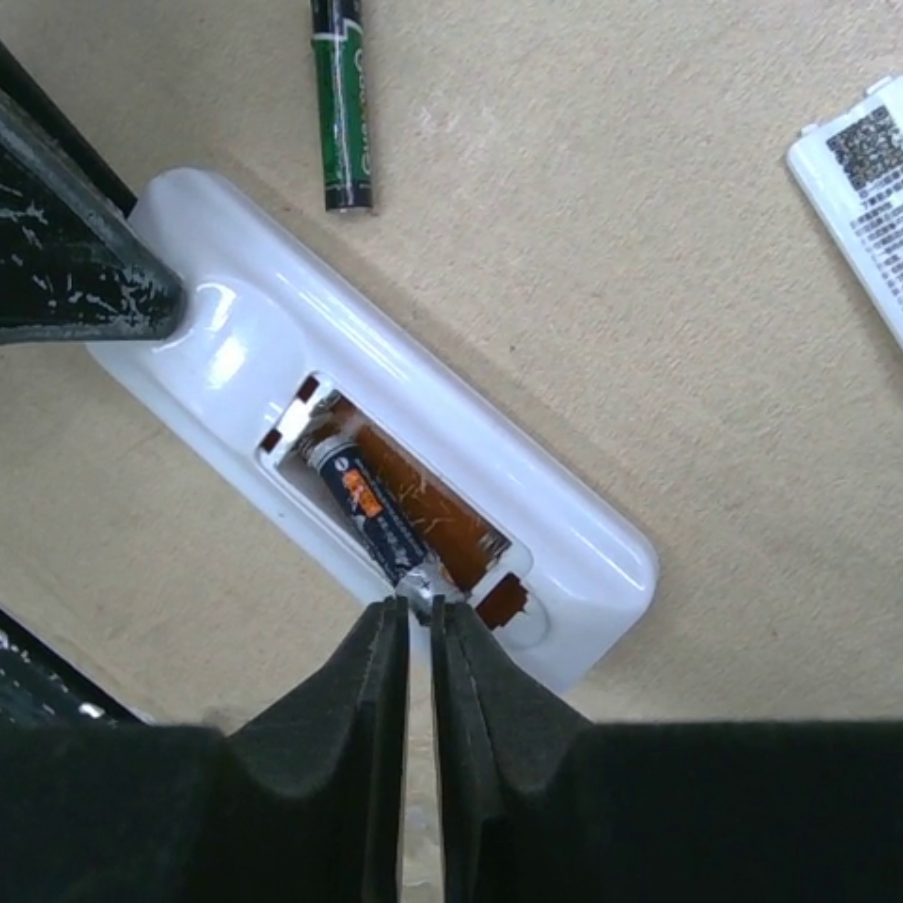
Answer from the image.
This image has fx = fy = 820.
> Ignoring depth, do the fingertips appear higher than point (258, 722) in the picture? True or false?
True.
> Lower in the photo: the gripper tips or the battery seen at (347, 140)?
The gripper tips are lower in the photo.
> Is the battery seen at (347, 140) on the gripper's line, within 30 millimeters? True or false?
False.
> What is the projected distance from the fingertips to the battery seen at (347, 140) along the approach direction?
Still 0.074 meters.
